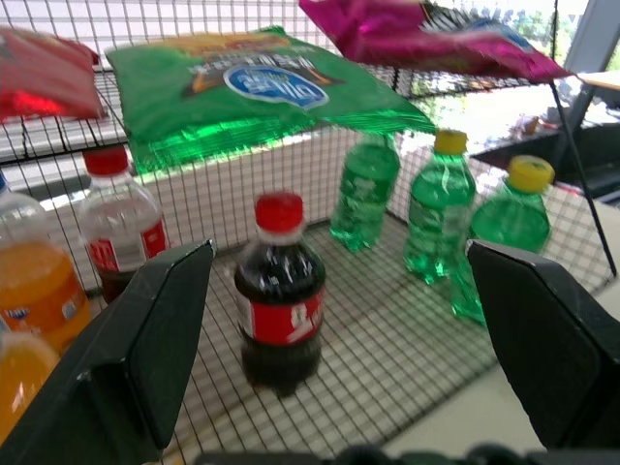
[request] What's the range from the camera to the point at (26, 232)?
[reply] I'd say 26.5 cm.
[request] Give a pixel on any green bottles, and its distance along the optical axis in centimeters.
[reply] (441, 208), 35.3 cm
